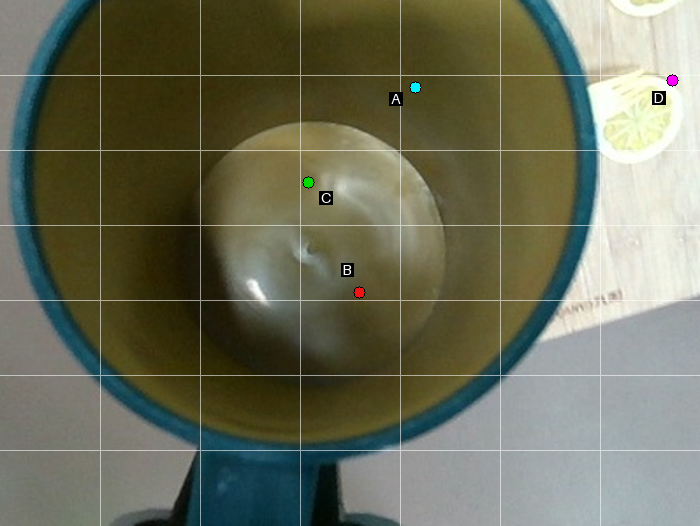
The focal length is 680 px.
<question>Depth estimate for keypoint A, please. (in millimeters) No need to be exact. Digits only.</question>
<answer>143</answer>
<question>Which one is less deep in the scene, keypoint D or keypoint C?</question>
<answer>keypoint C</answer>
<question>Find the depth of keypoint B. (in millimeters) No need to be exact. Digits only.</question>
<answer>180</answer>
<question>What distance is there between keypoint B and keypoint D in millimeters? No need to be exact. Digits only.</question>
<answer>360</answer>
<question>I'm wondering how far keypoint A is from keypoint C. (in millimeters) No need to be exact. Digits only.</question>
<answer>54</answer>
